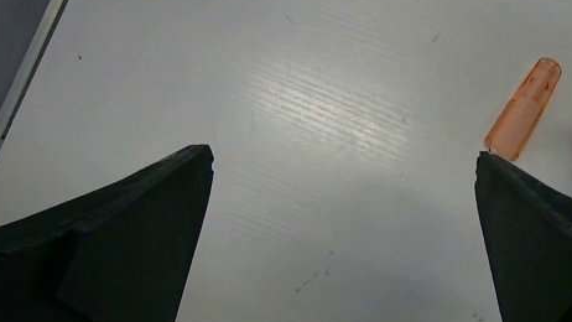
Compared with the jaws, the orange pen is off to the right.
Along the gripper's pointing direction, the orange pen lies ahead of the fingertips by 0.129 m.
